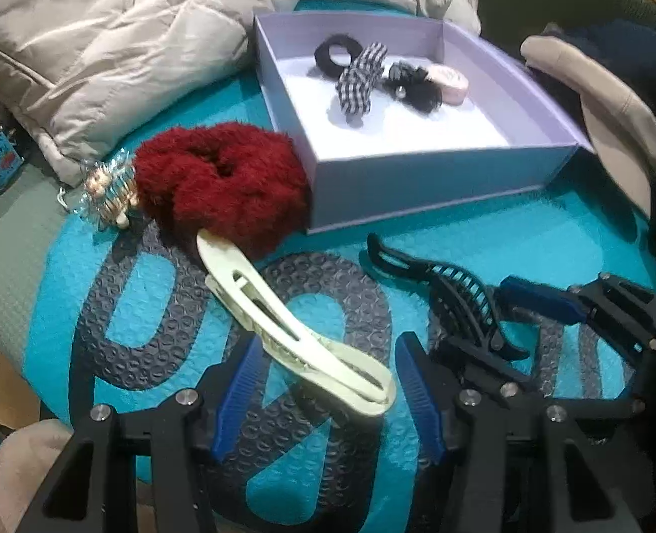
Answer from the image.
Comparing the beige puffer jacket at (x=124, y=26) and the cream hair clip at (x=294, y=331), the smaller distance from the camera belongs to the cream hair clip.
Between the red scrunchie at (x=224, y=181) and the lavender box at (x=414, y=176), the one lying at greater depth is the lavender box.
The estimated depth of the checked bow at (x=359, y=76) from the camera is 21.1 cm.
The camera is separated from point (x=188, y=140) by 15.2 cm.
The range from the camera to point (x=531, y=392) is 10.0 cm.
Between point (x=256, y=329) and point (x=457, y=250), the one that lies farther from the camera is point (x=457, y=250).
